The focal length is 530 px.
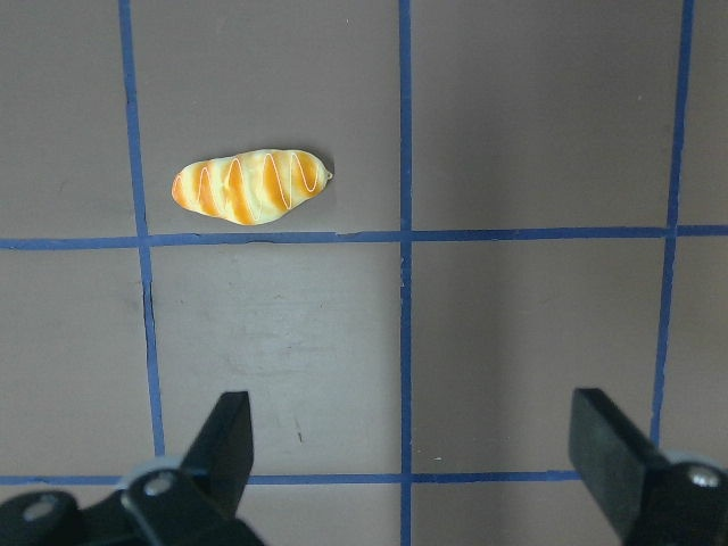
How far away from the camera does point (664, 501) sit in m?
0.094

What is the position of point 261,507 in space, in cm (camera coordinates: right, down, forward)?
(-11.2, 23.5, 52.7)

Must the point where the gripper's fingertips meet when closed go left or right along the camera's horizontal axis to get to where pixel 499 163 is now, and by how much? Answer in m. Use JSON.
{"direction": "right", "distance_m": 0.100}

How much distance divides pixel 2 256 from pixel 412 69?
0.407 m

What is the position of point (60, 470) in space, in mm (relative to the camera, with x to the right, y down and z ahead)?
(-308, 196, 521)

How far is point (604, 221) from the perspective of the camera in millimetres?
477

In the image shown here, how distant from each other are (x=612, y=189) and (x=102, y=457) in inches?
21.38

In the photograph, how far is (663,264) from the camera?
1.586ft

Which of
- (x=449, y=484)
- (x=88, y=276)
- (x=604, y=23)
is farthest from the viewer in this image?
(x=449, y=484)

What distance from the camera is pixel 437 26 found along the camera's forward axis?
451 mm

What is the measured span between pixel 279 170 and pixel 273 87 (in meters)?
0.081

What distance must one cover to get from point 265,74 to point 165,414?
0.330 meters

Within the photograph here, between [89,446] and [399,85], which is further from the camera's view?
[89,446]

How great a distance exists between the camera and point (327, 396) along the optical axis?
1.664 feet

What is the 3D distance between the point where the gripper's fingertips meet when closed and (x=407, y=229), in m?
0.330

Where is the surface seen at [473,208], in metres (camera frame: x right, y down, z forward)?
(0.090, -0.056, 0.477)

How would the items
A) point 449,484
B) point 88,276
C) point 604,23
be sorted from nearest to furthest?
point 604,23 < point 88,276 < point 449,484

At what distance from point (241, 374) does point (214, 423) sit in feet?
1.303

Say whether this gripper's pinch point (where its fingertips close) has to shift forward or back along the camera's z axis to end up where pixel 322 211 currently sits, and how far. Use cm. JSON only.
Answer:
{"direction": "forward", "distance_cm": 31.8}

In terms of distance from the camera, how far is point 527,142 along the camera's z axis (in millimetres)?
467

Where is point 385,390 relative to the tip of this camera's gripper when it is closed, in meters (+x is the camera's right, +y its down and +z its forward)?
(-0.001, 0.075, 0.347)

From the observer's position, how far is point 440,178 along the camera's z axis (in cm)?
47.2

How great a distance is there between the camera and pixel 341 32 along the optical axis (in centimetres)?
45.2

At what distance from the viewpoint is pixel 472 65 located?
1.496 feet

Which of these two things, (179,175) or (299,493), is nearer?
(179,175)

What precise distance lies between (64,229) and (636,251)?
519 millimetres
